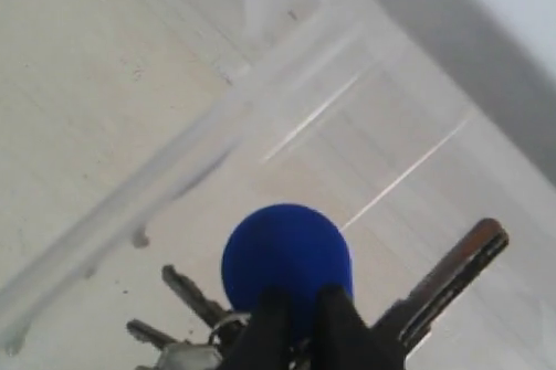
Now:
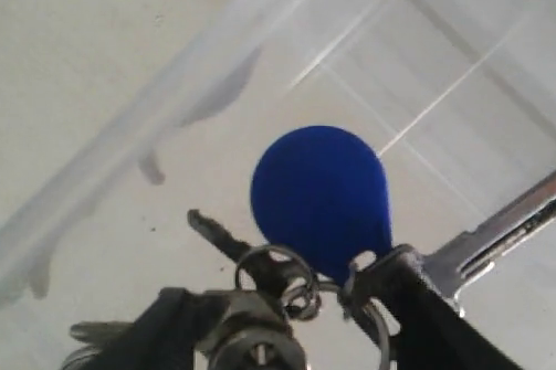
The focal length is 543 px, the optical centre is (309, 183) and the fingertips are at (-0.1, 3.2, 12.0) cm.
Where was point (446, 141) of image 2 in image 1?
[405, 217]
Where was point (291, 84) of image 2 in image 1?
[264, 158]
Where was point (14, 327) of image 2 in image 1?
out of view
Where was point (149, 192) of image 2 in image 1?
[133, 255]
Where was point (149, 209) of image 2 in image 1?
[131, 270]
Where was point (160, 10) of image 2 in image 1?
[139, 65]
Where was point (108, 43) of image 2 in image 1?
[87, 95]
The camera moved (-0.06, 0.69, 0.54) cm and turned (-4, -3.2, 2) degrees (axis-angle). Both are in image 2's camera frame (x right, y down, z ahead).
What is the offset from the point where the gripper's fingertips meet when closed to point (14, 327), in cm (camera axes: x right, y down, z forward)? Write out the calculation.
Match in image 1: out of view, so can't triangulate
Depth by eye ≈ 26.4 cm
Right of the camera ≈ -14.1 cm
Down from the camera ≈ 6.9 cm
From the fingertips = (right, down, depth) - fingertips = (-14.1, 6.9, 26.4) - (-0.1, 3.2, 12.0) = (-14.0, 3.7, 14.4) cm
Between the fingers? no
